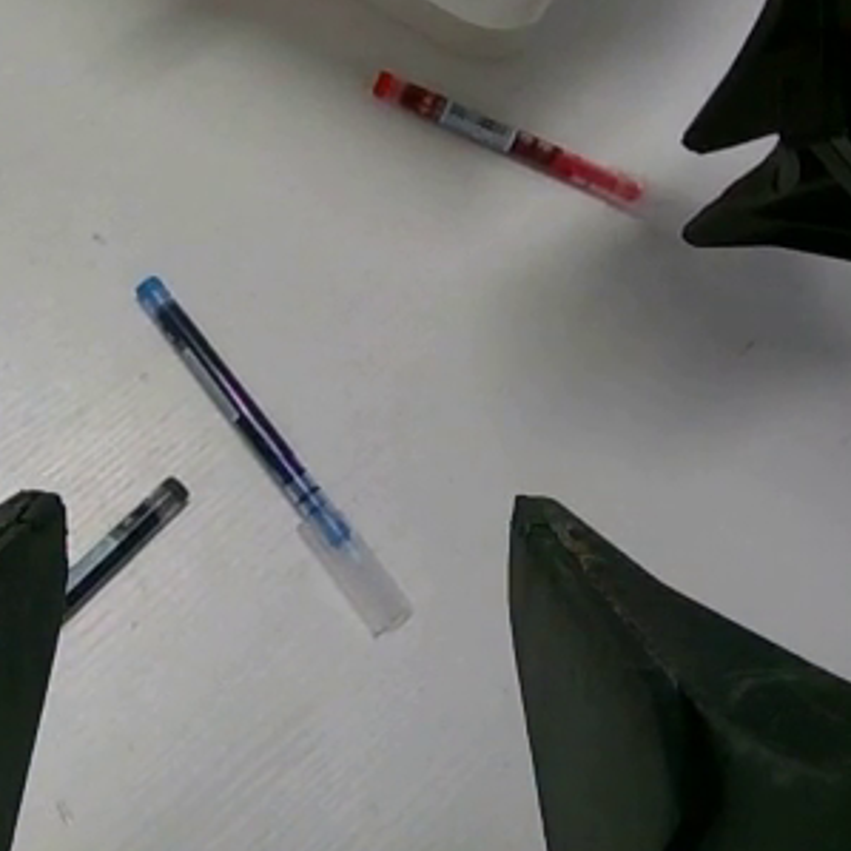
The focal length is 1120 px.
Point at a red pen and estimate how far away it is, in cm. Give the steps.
Pixel: (545, 155)
Opposite edges: (377, 85), (640, 199)
Span in pixels = √((640 − 377)² + (199 − 85)²) = 287 px
Physical span ≈ 11.3 cm
Depth = focal length × physical span ÷ span in pixels = 1120 × 11.3 ÷ 287 = 44.1 cm
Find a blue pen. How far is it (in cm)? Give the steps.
Pixel: (340, 550)
Opposite edges: (143, 286), (397, 625)
Span in pixels = √((397 − 143)² + (625 − 286)²) = 424 px
Physical span ≈ 14.2 cm
Depth = focal length × physical span ÷ span in pixels = 1120 × 14.2 ÷ 424 = 37.5 cm
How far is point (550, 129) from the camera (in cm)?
44.9
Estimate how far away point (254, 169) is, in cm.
41.3
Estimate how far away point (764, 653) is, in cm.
9.1
